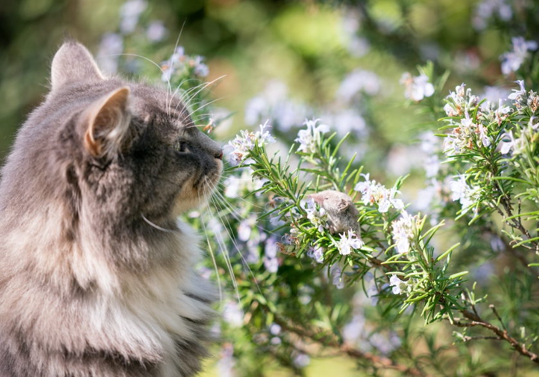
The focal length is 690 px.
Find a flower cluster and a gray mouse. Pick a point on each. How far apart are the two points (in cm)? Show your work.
Flower cluster: pixel (468, 121), depth ≈ 42.1 cm
Gray mouse: pixel (338, 211), depth ≈ 44.3 cm
Gap across the image ≈ 9.5 cm
Depth gap = 44.3 − 42.1 = 2.2 cm
Total distance = √(gap across the image² + depth gap²) = √(9.5² + 2.2²) = 9.8 cm
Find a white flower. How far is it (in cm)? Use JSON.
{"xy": [378, 194], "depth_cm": 44.1}
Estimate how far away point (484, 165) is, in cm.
43.8
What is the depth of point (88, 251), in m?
0.447
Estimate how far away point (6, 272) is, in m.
0.473
